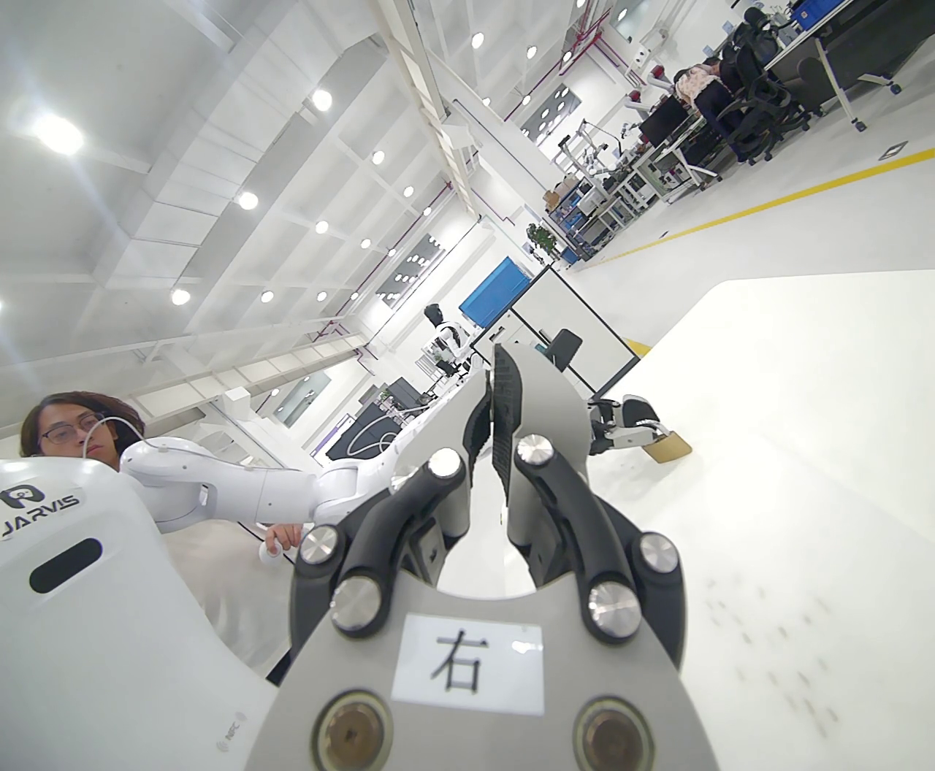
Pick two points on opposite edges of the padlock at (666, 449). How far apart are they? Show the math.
Real size ≈ 4.0 cm
Edges: (652, 457), (685, 440)
Size in the image = √((685 − 652)² + (457 − 440)²) = 37 px
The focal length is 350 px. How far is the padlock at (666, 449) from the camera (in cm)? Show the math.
Depth = focal length × real size ÷ size in the image = 350 × 4.0 ÷ 37 = 37.8 cm
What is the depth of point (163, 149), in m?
2.402
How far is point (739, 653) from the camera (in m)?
0.211
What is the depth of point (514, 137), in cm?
428.5
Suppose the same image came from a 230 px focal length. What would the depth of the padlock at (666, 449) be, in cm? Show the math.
Depth = focal length × real size ÷ size in the image = 230 × 4.0 ÷ 37 = 24.9 cm
